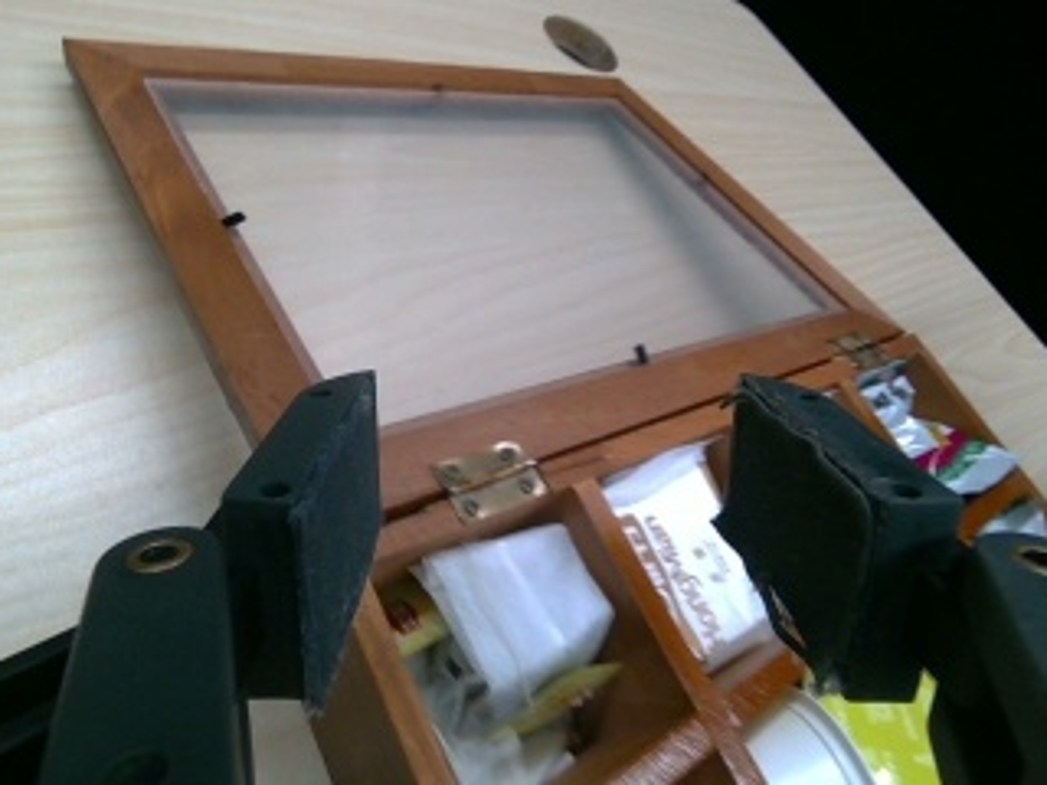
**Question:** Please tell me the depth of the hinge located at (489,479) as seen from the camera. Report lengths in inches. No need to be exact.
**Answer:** roughly 6 in

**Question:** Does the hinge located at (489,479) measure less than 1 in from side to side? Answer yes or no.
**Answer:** yes

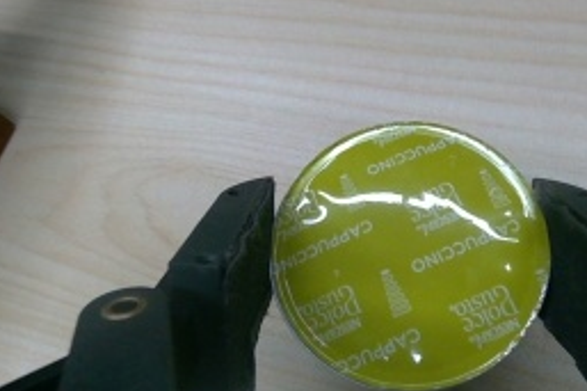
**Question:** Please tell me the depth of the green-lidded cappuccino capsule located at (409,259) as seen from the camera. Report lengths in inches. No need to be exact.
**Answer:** roughly 3 in

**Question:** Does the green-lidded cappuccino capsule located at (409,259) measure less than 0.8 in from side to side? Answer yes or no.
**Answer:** no

